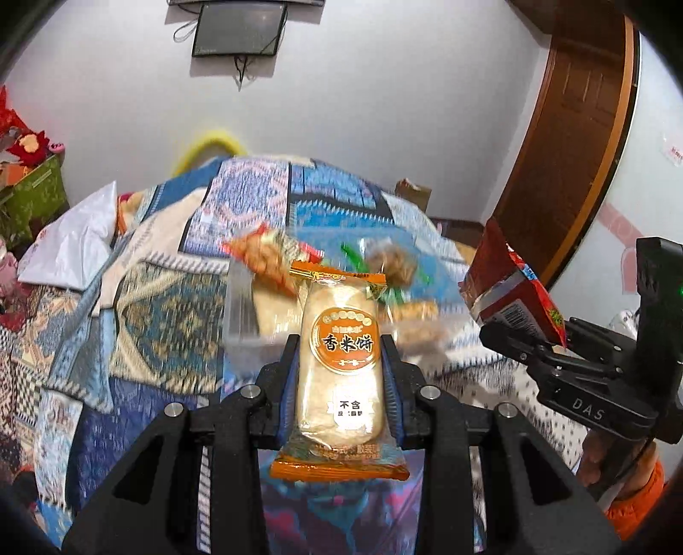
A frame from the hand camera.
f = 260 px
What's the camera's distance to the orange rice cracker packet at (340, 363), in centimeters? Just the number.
10.0
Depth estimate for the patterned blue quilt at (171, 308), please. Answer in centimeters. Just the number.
28.8
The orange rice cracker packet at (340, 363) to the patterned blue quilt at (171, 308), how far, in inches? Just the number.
11.5
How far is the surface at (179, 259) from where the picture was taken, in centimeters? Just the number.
33.2
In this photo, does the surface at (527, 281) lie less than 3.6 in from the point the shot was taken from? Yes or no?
No
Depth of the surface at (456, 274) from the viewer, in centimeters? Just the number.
43.9
